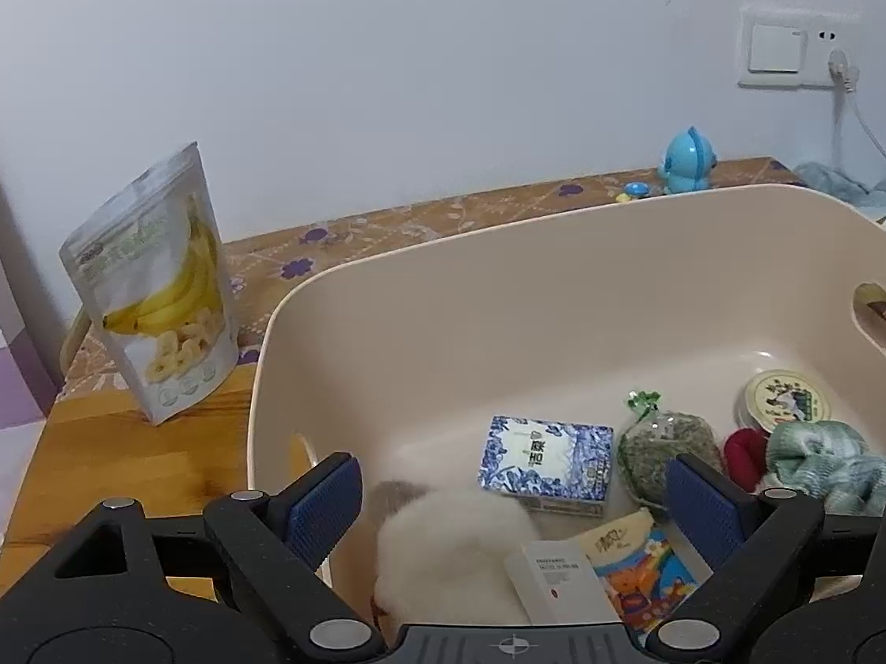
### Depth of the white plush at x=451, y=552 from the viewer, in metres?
Around 0.216 m.

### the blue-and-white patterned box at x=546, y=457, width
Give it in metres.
The blue-and-white patterned box at x=546, y=457: about 0.063 m.

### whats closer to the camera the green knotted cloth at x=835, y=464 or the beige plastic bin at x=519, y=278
It's the green knotted cloth.

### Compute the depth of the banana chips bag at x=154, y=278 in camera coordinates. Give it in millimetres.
Its depth is about 314 mm.

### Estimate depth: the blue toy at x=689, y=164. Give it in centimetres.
It's 50.6 cm away.

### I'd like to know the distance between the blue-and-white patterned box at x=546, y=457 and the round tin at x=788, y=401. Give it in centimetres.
13.9 cm

